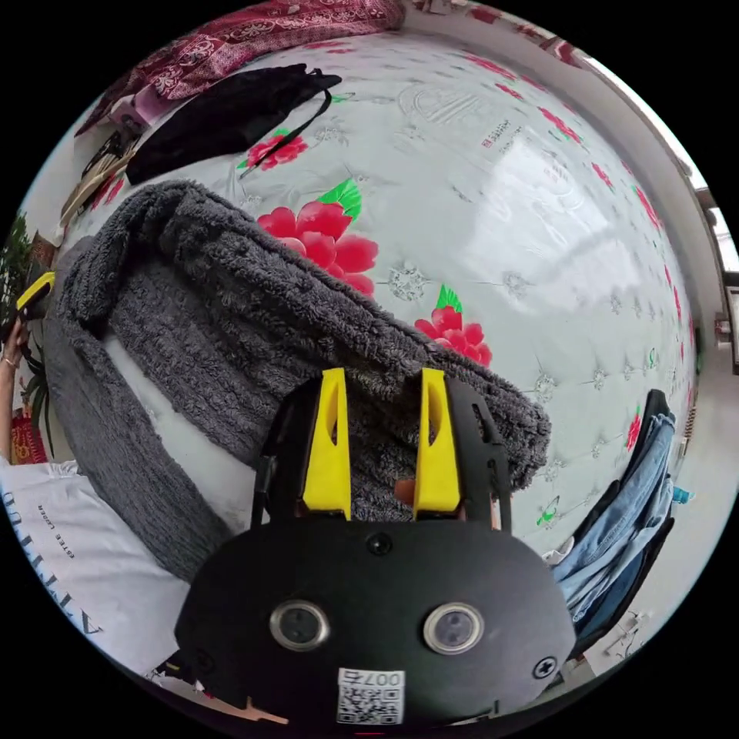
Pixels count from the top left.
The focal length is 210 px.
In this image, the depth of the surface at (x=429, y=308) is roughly 194 mm.
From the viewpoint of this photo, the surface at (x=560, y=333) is 199 mm away.
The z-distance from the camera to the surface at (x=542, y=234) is 187 mm.
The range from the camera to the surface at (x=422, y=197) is 182 mm.
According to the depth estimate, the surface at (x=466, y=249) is 189 mm from the camera.
